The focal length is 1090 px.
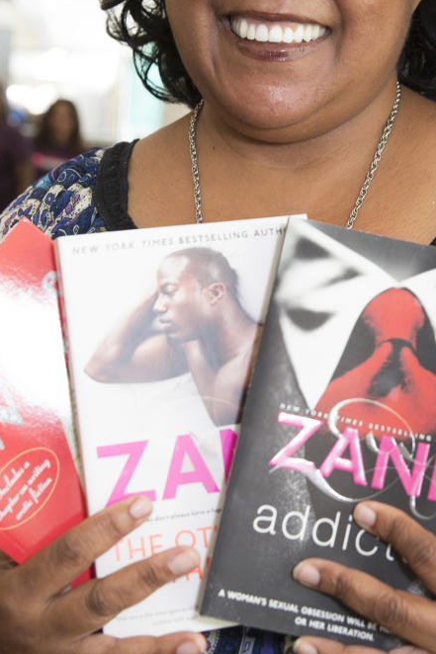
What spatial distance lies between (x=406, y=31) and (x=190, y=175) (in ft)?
0.86

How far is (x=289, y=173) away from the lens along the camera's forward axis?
42.8 inches

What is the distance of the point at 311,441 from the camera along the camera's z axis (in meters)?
0.86

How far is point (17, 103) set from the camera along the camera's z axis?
2171 centimetres

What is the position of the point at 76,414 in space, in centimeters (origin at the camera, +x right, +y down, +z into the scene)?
(-12, 7, 90)

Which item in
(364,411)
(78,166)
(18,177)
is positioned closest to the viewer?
(364,411)

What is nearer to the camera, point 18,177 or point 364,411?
point 364,411

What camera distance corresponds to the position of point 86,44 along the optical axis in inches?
850

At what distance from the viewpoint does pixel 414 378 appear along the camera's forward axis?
85 cm

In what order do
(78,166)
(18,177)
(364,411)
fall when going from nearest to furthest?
(364,411), (78,166), (18,177)

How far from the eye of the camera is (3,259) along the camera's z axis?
92 centimetres

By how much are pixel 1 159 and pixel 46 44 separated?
1517cm

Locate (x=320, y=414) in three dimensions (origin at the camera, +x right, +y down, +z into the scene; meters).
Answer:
(0.08, 0.07, 0.86)

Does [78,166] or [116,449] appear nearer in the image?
[116,449]

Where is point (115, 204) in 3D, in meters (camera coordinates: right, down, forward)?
(-0.10, -0.12, 1.10)

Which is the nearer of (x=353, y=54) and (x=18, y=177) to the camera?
(x=353, y=54)

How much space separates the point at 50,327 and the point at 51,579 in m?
0.21

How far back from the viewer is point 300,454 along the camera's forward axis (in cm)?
86

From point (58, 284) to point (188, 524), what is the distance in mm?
229

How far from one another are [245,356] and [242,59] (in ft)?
0.98

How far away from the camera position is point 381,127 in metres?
1.11

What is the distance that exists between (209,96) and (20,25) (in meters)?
18.9

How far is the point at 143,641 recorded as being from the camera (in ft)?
2.89
